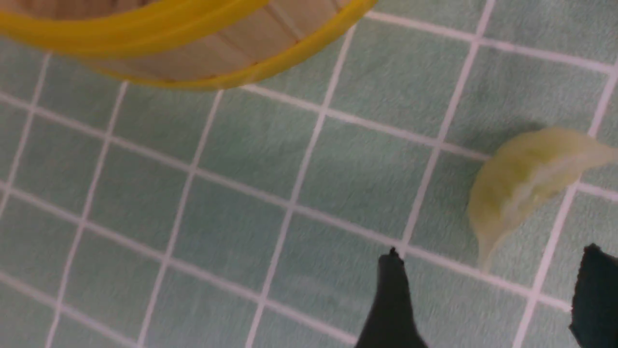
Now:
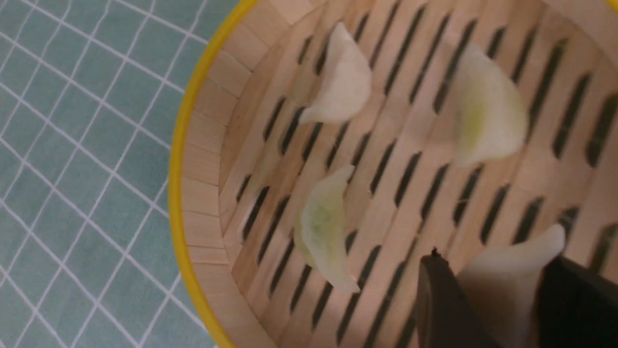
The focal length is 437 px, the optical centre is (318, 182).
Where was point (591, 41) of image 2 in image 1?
out of view
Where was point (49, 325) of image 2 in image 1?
out of view
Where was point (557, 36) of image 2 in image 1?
out of view
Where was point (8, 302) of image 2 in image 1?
out of view
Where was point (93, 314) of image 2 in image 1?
out of view
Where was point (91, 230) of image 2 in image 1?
out of view
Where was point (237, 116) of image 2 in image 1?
out of view
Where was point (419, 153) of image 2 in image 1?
out of view
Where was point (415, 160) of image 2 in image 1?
out of view
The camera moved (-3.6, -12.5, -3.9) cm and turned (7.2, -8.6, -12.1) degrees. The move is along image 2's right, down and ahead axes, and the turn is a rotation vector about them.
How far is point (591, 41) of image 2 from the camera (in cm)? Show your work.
Match in image 1: out of view, so can't triangulate
Estimated depth ≈ 20.3 cm
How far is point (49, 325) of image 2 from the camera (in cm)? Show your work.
Match in image 1: out of view, so can't triangulate
Estimated depth ≈ 33.2 cm
